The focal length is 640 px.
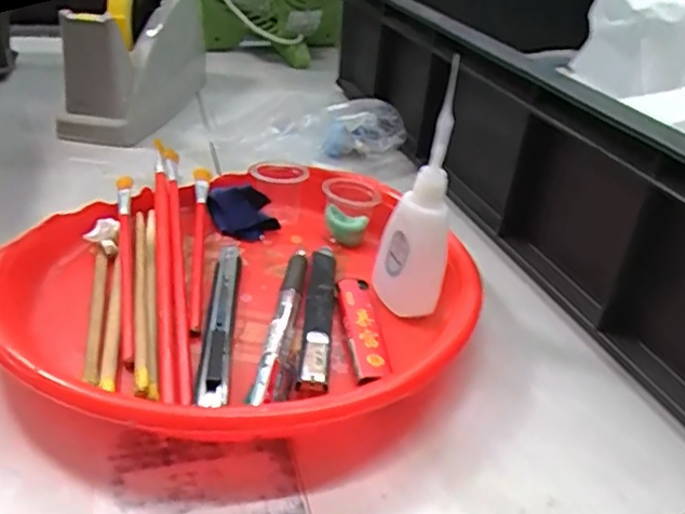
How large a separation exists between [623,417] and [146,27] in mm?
513

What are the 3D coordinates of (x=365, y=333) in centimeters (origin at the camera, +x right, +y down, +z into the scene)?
(1.2, 3.9, 32.8)

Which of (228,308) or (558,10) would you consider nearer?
(228,308)

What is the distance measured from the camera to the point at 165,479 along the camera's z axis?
0.265 m

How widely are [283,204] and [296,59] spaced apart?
396 mm

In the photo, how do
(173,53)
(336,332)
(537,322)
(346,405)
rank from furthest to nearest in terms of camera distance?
1. (173,53)
2. (537,322)
3. (336,332)
4. (346,405)

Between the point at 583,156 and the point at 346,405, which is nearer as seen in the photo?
the point at 346,405

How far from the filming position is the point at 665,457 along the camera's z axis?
0.289m

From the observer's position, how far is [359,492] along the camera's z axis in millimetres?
263

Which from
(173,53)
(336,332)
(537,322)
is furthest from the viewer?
(173,53)

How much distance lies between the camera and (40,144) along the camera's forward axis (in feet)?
1.769

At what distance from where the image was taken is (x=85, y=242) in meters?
0.385

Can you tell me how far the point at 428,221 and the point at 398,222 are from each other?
1.7 centimetres

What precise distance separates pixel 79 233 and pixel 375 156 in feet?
0.859

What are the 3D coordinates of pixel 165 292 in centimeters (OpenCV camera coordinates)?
(-9.5, 1.9, 34.5)

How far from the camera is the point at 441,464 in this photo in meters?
0.278

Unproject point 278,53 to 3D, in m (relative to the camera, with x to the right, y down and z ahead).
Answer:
(-0.083, -0.264, 0.833)

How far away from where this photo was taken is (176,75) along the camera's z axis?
64.9cm

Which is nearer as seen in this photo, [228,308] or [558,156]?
[228,308]

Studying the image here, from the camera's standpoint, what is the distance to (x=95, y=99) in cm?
55.7

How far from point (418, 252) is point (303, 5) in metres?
0.488

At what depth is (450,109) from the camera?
32.3cm

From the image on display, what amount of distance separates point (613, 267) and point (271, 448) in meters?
0.193
